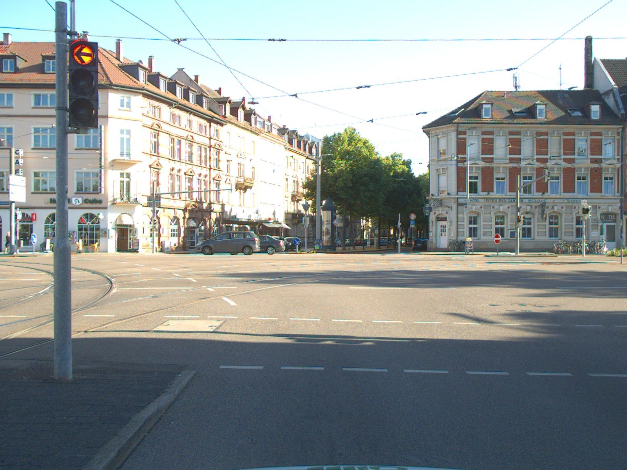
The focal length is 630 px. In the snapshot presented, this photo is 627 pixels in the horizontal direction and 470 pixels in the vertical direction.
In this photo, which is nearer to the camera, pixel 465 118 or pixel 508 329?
pixel 508 329

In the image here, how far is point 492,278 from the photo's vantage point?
20.4 m

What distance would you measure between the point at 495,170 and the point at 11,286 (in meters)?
48.1

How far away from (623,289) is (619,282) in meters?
2.09

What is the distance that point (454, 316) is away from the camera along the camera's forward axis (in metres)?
11.5

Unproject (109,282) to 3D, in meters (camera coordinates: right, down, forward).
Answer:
(-5.81, 1.28, 18.11)

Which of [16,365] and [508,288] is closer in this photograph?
[16,365]

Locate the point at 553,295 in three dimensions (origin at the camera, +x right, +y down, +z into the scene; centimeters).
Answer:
(581, 140, 1525)

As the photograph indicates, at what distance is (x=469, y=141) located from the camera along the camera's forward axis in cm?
5783

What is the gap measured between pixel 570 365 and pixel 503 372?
1.01 meters

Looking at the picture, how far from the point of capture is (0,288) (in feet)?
53.1

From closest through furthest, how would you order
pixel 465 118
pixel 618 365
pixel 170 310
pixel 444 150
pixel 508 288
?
pixel 618 365 < pixel 170 310 < pixel 508 288 < pixel 465 118 < pixel 444 150

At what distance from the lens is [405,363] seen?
742 cm

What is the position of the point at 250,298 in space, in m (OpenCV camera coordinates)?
(-1.35, 1.30, 13.64)

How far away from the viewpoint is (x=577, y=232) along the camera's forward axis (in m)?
57.9

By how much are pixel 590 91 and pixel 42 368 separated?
65.2 metres

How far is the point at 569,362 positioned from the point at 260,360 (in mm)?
3689

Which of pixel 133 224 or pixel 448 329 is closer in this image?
pixel 448 329

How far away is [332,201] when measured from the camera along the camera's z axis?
6543cm

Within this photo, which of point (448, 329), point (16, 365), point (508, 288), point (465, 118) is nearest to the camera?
point (16, 365)

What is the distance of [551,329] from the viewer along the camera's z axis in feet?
33.6

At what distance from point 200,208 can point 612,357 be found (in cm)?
6433

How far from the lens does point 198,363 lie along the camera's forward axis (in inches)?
281
